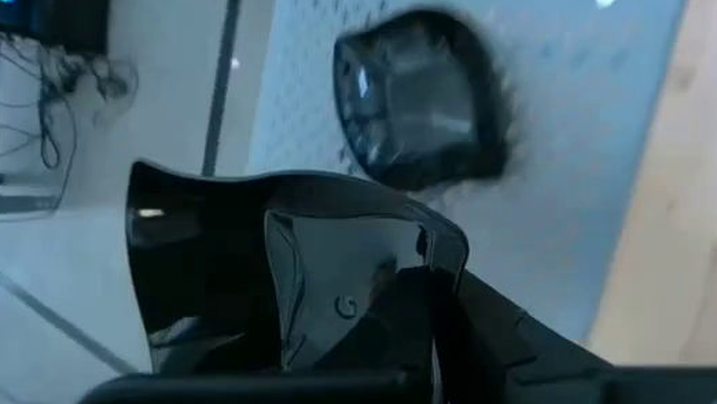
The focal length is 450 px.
how far away is pixel [515, 237] from the camera in this shot
Answer in millimetres. Roughly is fine.
=> 216
how far away is pixel [188, 231] from the camera in this shot
Answer in millimetres. Roughly is fine.
=> 156
how far away is the rounded plate located at [415, 95] from the camera in this shot
Answer in millimetres. Roughly is fine.
=> 209
how far away is pixel [526, 13] from the camera in this shot
Answer in millimetres. Roughly is fine.
=> 209
how far away is pixel [88, 366] from the camera in this shot
Answer in millimetres. Roughly is fine.
=> 2277
how far away is pixel [44, 140] from the camera in this shot
Answer in millimetres. Roughly is fine.
=> 2400
Farther one, pixel [166, 51] or pixel [673, 260]?
=> pixel [166, 51]
From the rounded plate located at [415, 95], how far is pixel [188, 231]? Answer in millimetres. Roughly is fine.
=> 117
